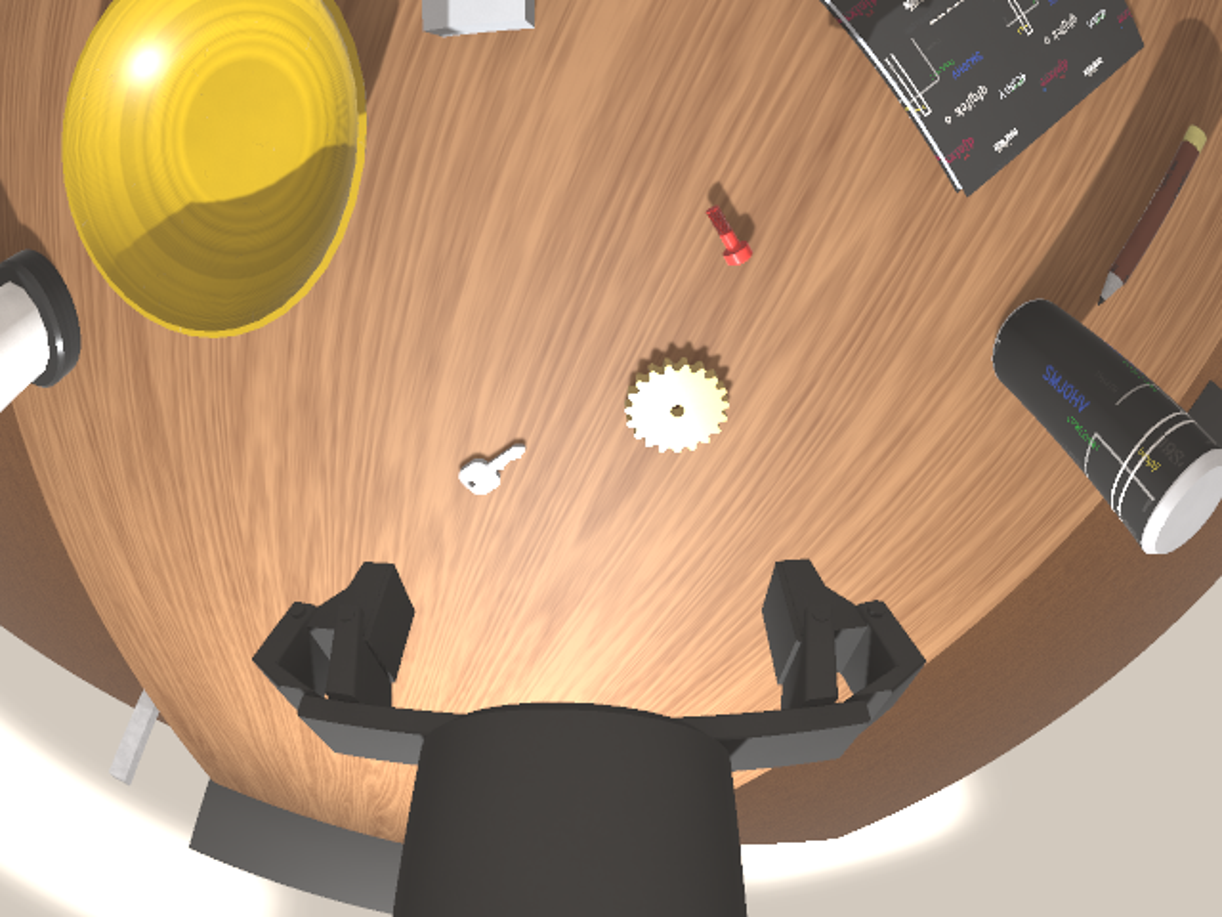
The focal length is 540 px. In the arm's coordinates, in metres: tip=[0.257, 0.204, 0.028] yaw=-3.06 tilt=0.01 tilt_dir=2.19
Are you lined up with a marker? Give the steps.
Marker: at (1154, 213)
Spot straight below the gripper: (592, 367)
Gap right in the picture: about 0.296 m
Gap up in the picture: about 0.113 m
Picture right, in the arm's axes = (cos(yaw), sin(yaw)) = (cos(-3.06), sin(-3.06)) = (-0.997, -0.082)
Picture up, in the arm's axes = (-sin(yaw), cos(yaw)) = (0.082, -0.997)
Move = gap right * picture right + gap up * picture up = 0.296 * (-0.997, -0.082) + 0.113 * (0.082, -0.997) = (-0.286, -0.137) m
New position = tip + move = (0.257, 0.204) + (-0.286, -0.137) = (-0.029, 0.067) m
Distance to move = sqrt((-0.286)^2 + (-0.137)^2) = 0.317 m
Lined up (within 0.02 m)? 0.317 >= 0.02, so no
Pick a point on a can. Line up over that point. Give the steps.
Can: at (1112, 425)
Spot straight below the gripper: (592, 367)
Gap right in the picture: about 0.204 m
Gap up in the picture: about 0.031 m (measured in the arm's xy plane; from this camera angle, the point appears below the landing spot)
Picture right, in the arm's axes = (cos(yaw), sin(yaw)) = (cos(-3.06), sin(-3.06)) = (-0.997, -0.082)
Picture up, in the arm's axes = (-sin(yaw), cos(yaw)) = (0.082, -0.997)
Move = gap right * picture right + gap up * picture up = 0.204 * (-0.997, -0.082) + 0.031 * (0.082, -0.997) = (-0.201, -0.048) m
New position = tip + move = (0.257, 0.204) + (-0.201, -0.048) = (0.056, 0.156) m
Distance to move = sqrt((-0.201)^2 + (-0.048)^2) = 0.207 m
Lined up to begin with (within 0.02 m)? 0.207 >= 0.02, so no
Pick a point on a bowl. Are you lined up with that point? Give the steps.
Bowl: at (214, 155)
Spot straight below the gripper: (592, 367)
Gap right in the picture: about -0.161 m
Gap up in the picture: about 0.120 m
Picture right, in the arm's axes = (cos(yaw), sin(yaw)) = (cos(-3.06), sin(-3.06)) = (-0.997, -0.082)
Picture up, in the arm's axes = (-sin(yaw), cos(yaw)) = (0.082, -0.997)
Move = gap right * picture right + gap up * picture up = -0.161 * (-0.997, -0.082) + 0.120 * (0.082, -0.997) = (0.170, -0.106) m
New position = tip + move = (0.257, 0.204) + (0.170, -0.106) = (0.427, 0.098) m
Distance to move = sqrt(0.170^2 + (-0.106)^2) = 0.200 m
Lined up (within 0.02 m)? 0.200 >= 0.02, so no
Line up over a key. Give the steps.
Key: at (487, 472)
Spot straight below the gripper: (592, 367)
Gap right in the picture: about -0.056 m
Gap up in the picture: about -0.057 m
Picture right, in the arm's axes = (cos(yaw), sin(yaw)) = (cos(-3.06), sin(-3.06)) = (-0.997, -0.082)
Picture up, in the arm's axes = (-sin(yaw), cos(yaw)) = (0.082, -0.997)
Move = gap right * picture right + gap up * picture up = -0.056 * (-0.997, -0.082) + (-0.057) * (0.082, -0.997) = (0.051, 0.061) m
New position = tip + move = (0.257, 0.204) + (0.051, 0.061) = (0.308, 0.265) m
Distance to move = sqrt(0.051^2 + 0.061^2) = 0.080 m
Lined up to begin with (within 0.02 m)? 0.080 >= 0.02, so no
